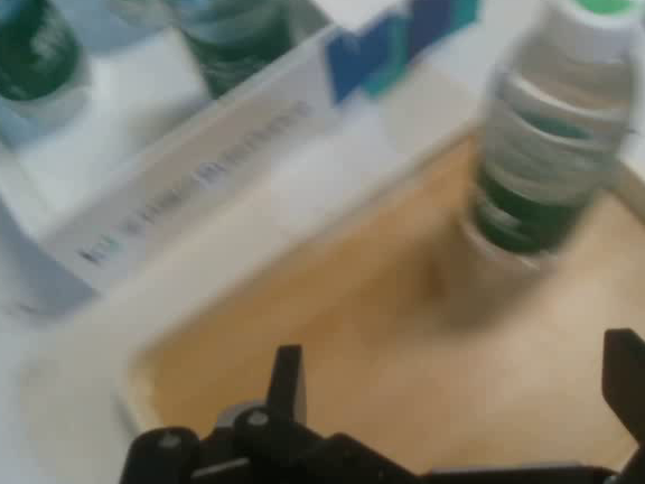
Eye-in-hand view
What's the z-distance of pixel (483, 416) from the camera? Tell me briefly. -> Pixel (483, 416) is at a depth of 12.4 inches.
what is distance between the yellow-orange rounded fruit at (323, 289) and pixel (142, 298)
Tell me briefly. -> I can't spot any yellow-orange rounded fruit.
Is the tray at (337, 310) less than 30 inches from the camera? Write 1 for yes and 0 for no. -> 1
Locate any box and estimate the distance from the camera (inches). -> (189, 154), 12.9 inches
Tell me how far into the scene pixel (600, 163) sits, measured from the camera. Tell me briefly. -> The range from the camera to pixel (600, 163) is 10.0 inches.
